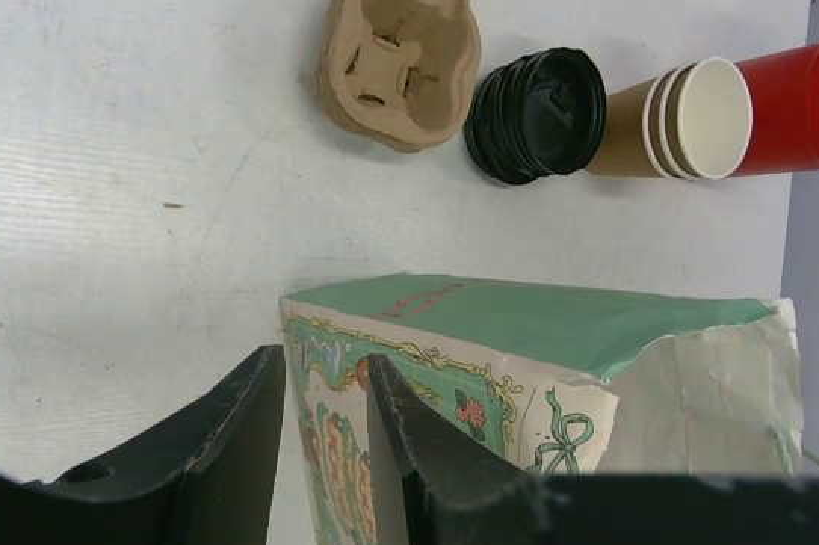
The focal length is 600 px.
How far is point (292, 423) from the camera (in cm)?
43.4
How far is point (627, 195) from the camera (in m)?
0.570
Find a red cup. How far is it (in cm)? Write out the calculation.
Position in the image: (785, 107)
Edge pixels: (781, 53), (781, 171)
Size in pixels = 171 − 53 = 118 px
Physical size ≈ 9.6 cm
Distance = focal length × physical size ÷ size in pixels = 600 × 9.6 ÷ 118 = 48.8 cm
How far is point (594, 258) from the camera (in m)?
0.557
